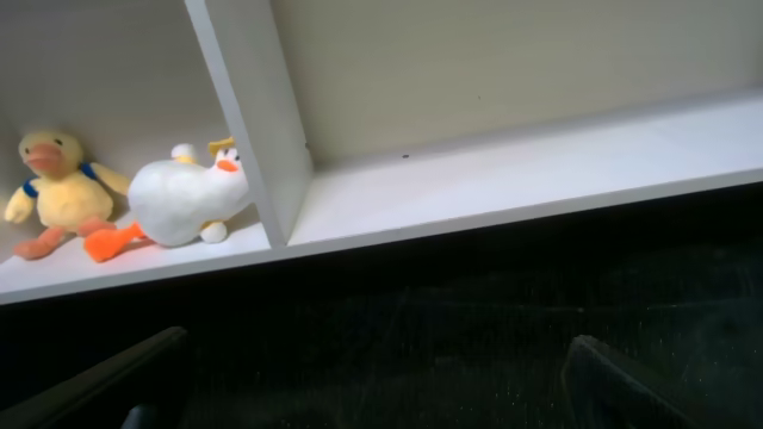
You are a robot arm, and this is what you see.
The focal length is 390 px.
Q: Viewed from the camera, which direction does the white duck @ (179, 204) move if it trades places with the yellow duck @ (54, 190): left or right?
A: left
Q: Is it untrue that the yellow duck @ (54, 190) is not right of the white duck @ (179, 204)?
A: no
